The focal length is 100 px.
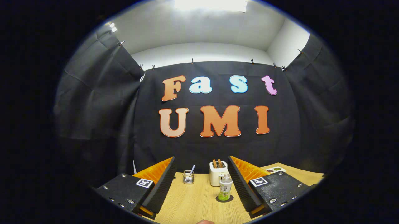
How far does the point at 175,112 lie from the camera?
3.001 ft

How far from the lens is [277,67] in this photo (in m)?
1.036

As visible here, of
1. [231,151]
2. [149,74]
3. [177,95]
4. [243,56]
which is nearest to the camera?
[231,151]

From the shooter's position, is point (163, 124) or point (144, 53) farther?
point (144, 53)

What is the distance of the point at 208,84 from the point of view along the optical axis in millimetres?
988

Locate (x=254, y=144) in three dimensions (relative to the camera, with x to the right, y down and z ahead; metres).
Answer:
(0.465, 0.290, 0.779)

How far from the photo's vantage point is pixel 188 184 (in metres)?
0.526

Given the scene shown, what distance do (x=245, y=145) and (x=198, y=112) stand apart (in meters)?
0.527

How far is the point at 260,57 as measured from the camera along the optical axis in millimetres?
1699

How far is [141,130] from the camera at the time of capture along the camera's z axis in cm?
88.8

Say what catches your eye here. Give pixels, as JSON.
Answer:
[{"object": "table", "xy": [193, 202]}, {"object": "dark coaster", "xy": [231, 198]}]

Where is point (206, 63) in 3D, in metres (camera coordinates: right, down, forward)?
(0.055, -0.757, 1.119)

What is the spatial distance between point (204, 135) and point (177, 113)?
0.331 m

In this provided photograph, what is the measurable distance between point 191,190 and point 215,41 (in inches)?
120.32

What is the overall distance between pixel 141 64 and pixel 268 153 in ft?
6.584

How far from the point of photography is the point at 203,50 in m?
1.757

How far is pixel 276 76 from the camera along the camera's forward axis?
0.982m

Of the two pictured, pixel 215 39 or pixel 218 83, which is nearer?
pixel 218 83
